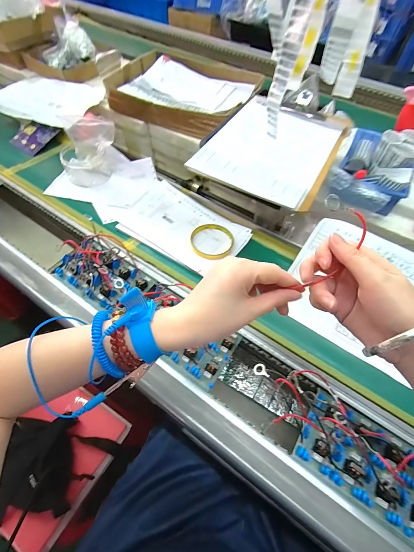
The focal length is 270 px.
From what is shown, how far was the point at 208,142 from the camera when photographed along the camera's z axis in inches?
20.29

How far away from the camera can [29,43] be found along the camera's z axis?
859 millimetres

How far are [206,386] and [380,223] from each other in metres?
0.46

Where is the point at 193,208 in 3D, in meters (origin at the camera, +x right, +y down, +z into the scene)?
(-0.028, -0.141, 0.566)

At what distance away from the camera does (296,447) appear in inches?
13.85

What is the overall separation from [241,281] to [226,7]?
53.41 inches

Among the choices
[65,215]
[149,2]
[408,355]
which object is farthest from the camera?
[149,2]

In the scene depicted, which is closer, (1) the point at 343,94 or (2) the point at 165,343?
(2) the point at 165,343

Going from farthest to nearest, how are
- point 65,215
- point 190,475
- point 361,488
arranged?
point 65,215, point 190,475, point 361,488

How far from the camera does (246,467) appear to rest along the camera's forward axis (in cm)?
33.7

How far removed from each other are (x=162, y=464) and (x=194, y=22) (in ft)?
6.62

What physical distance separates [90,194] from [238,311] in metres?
0.51

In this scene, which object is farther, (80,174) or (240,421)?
(80,174)

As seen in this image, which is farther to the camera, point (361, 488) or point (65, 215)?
point (65, 215)

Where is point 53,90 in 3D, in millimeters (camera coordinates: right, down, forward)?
(-427, -517, 759)

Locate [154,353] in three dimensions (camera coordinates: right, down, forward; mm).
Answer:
(-45, 67, 236)

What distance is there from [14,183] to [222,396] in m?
0.63

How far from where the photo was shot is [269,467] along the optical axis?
32.9 centimetres

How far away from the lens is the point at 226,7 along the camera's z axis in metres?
1.07

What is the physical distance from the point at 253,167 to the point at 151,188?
0.23 meters

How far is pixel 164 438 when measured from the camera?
0.48m

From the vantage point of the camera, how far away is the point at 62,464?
531mm

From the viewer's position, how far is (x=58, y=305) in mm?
440
